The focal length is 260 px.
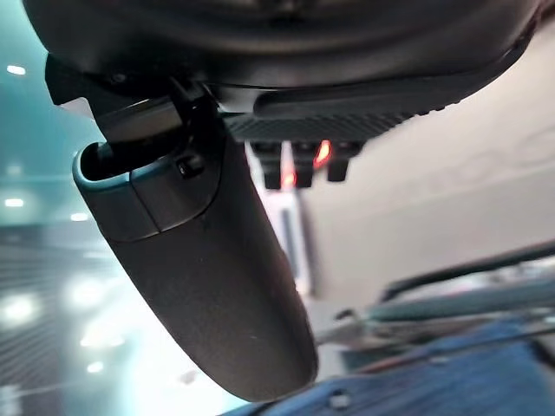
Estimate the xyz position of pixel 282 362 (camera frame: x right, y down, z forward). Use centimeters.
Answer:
(0.2, 4.6, 8.1)

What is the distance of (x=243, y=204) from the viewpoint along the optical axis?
0.207ft

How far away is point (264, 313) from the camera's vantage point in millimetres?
72

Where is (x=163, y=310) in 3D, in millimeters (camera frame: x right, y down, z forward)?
(-30, 25, 68)

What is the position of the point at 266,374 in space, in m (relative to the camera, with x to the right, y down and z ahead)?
(-0.003, 0.051, 0.083)

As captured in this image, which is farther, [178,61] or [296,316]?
[296,316]

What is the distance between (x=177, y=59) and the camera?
4.9 cm

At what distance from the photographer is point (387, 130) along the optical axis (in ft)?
0.26

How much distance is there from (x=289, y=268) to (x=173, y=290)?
3.3 centimetres

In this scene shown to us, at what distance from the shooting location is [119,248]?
6.1 cm

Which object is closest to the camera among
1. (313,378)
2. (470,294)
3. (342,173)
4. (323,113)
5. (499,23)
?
(499,23)

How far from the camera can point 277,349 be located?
3.09 inches

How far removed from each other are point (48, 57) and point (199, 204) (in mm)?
39

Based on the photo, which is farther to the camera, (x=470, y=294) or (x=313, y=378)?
(x=470, y=294)

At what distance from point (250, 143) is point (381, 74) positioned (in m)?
0.06

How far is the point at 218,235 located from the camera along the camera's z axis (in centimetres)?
6.1

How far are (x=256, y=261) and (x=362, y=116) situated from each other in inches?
1.92

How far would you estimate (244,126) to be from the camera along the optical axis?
77mm

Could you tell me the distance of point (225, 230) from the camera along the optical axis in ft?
0.20

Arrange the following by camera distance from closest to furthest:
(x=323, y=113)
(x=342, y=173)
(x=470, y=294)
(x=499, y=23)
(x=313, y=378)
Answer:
(x=499, y=23) → (x=323, y=113) → (x=313, y=378) → (x=342, y=173) → (x=470, y=294)

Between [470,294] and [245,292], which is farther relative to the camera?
[470,294]

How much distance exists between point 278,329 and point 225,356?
0.059ft

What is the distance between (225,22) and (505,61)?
0.193 feet
